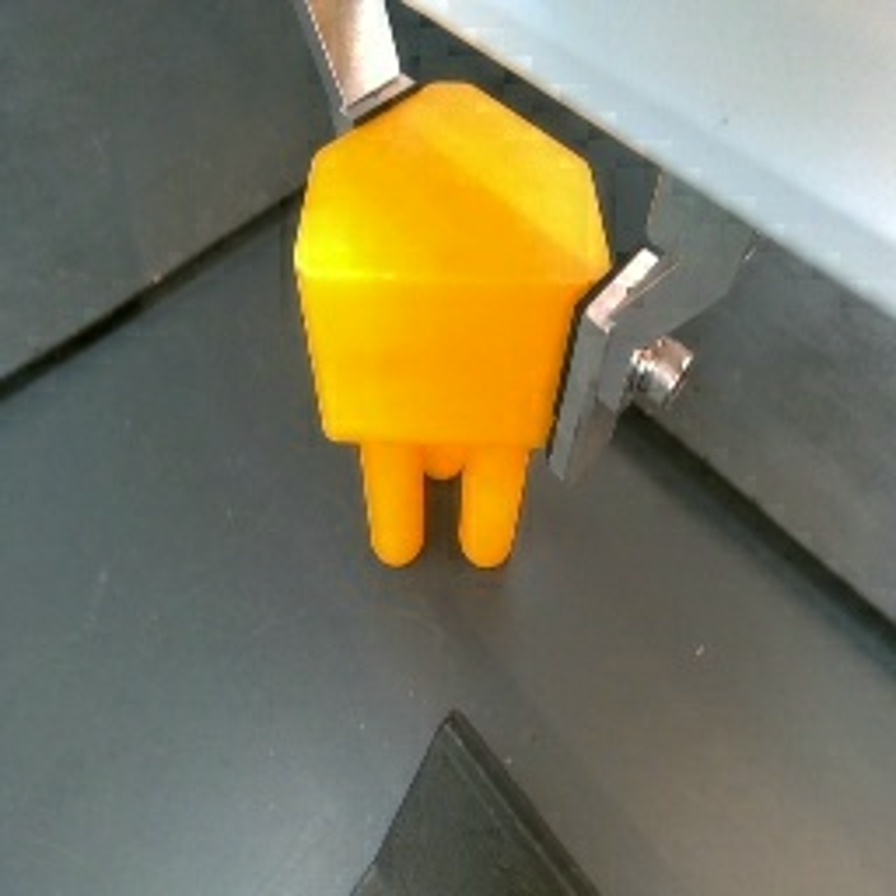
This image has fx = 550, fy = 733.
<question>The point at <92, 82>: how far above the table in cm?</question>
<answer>5.8</answer>
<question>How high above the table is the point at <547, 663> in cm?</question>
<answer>0.0</answer>
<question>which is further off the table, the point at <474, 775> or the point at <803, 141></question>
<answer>point at <803, 141></answer>
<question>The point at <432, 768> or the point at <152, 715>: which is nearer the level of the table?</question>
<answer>point at <152, 715></answer>
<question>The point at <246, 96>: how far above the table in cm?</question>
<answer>3.8</answer>
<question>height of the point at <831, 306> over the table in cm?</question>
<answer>5.0</answer>
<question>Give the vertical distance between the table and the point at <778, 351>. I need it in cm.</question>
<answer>3.8</answer>
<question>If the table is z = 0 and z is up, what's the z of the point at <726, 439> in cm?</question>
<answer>1.9</answer>
